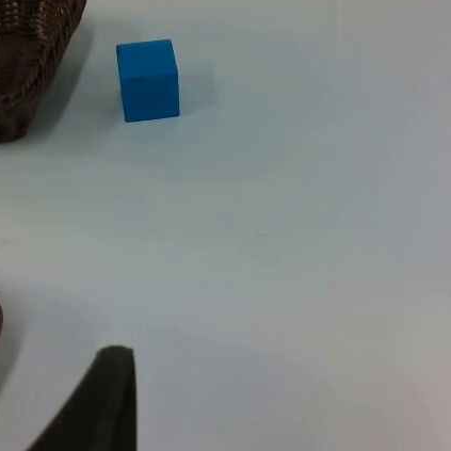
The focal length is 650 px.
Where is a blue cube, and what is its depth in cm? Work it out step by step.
Location: (147, 66)
Edges: (144, 41), (153, 119)
Apparent size = sqrt((153 - 144)^2 + (119 - 41)^2) = 79 px
Actual size: about 6.8 cm
Depth = focal length * actual size / apparent size = 650 * 6.8 / 79 = 55.9 cm
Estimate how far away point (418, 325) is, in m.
0.437
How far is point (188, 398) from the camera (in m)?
0.411
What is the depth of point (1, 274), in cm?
47.8
